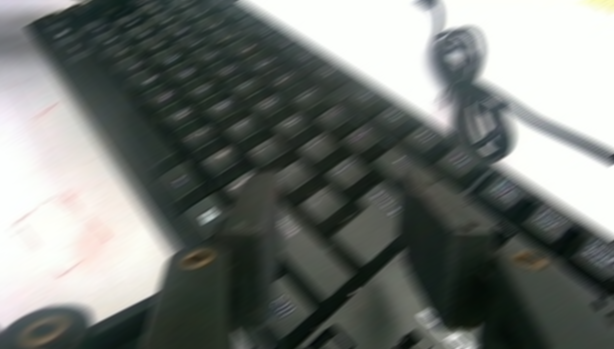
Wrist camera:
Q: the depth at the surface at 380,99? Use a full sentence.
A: Looking through the camera, the surface at 380,99 is about 182mm away.
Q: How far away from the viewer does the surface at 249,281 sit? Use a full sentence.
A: The surface at 249,281 sits 74mm from the camera.
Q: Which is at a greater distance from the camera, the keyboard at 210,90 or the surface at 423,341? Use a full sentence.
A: Between the surface at 423,341 and the keyboard at 210,90, the one that lies farther from the camera is the keyboard at 210,90.
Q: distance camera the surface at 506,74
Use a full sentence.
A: Measured from the camera, the surface at 506,74 is 234mm away.
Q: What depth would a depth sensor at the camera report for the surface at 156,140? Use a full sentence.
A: The distance between the lens and the surface at 156,140 is 172mm.
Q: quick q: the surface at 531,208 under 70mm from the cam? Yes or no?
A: no
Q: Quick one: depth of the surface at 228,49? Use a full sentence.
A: The camera is separated from the surface at 228,49 by 216mm.
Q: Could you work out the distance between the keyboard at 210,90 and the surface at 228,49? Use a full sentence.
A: The keyboard at 210,90 and the surface at 228,49 are 39mm apart.
